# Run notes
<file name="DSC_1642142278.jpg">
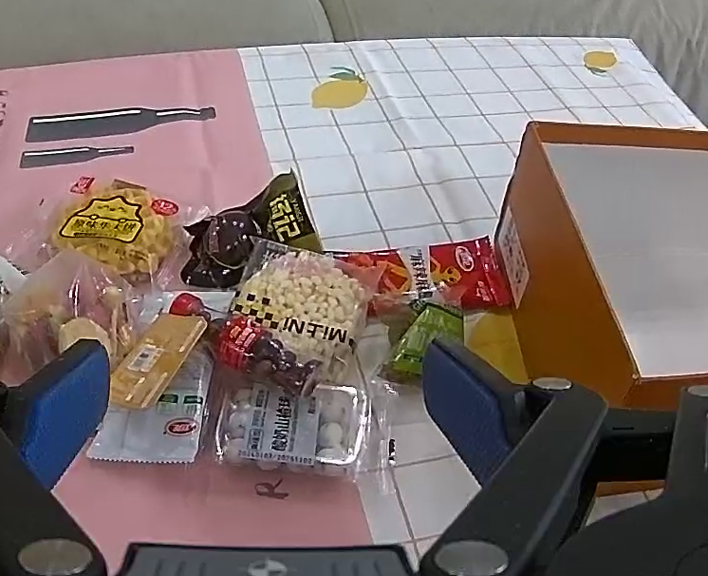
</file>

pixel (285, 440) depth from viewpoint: 37.5cm
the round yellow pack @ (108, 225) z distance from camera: 45.7cm
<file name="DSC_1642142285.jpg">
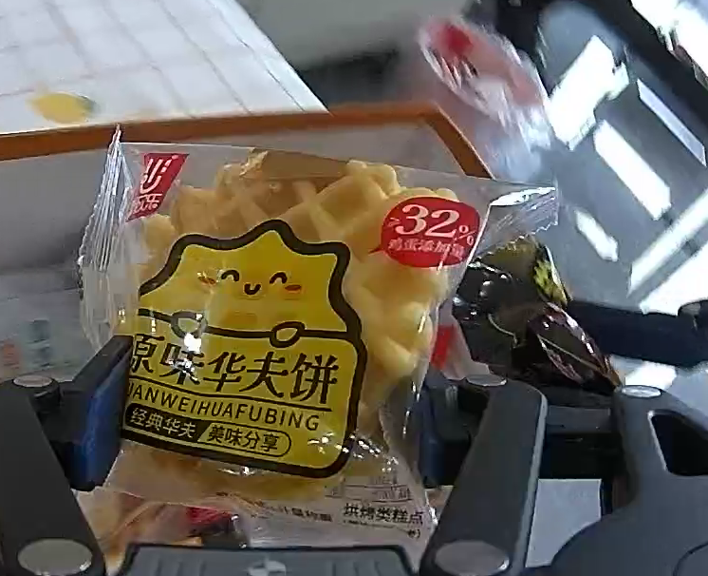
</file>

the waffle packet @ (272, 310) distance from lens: 12.3cm
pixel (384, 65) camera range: 108.5cm
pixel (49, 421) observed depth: 9.7cm
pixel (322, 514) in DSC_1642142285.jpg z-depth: 12.0cm
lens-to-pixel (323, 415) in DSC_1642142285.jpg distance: 11.8cm
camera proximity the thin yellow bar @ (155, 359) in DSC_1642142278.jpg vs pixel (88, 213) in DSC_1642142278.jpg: The thin yellow bar @ (155, 359) in DSC_1642142278.jpg
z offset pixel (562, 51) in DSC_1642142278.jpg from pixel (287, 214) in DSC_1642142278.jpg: 29.8cm
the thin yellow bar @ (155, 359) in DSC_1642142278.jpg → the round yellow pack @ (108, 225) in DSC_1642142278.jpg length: 13.0cm
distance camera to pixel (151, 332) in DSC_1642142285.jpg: 12.4cm
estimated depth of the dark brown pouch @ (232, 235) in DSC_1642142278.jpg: 46.5cm
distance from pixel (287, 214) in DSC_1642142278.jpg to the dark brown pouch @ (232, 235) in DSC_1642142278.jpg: 3.9cm
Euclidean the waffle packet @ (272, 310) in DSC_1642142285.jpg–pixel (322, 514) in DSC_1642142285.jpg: 3.7cm
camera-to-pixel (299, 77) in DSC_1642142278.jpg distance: 66.5cm
